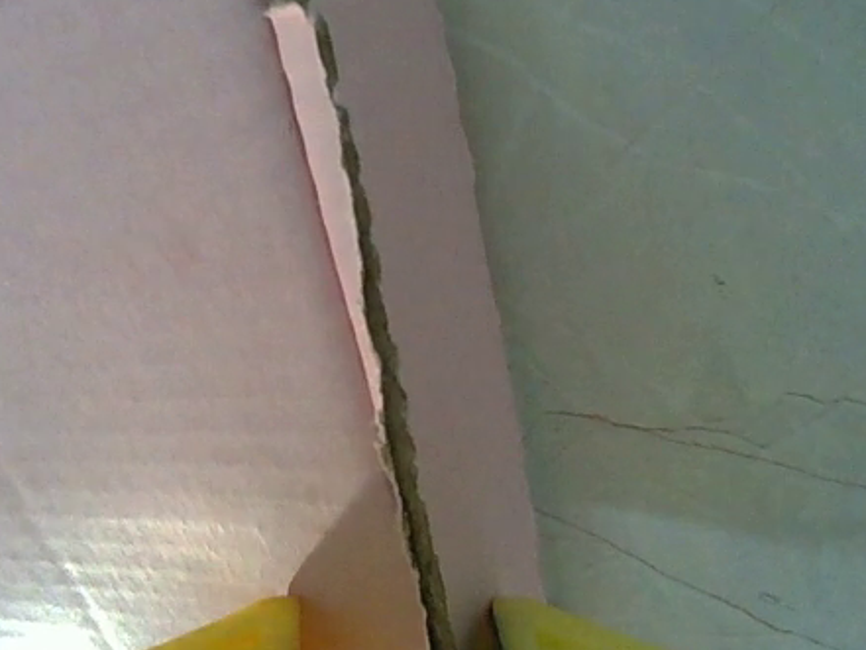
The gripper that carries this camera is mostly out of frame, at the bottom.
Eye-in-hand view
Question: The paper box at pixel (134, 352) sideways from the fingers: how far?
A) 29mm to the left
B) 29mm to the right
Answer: A) 29mm to the left

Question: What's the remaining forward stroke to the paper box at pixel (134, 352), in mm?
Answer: 9mm

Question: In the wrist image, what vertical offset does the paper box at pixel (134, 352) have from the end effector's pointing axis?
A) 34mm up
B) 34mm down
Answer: A) 34mm up

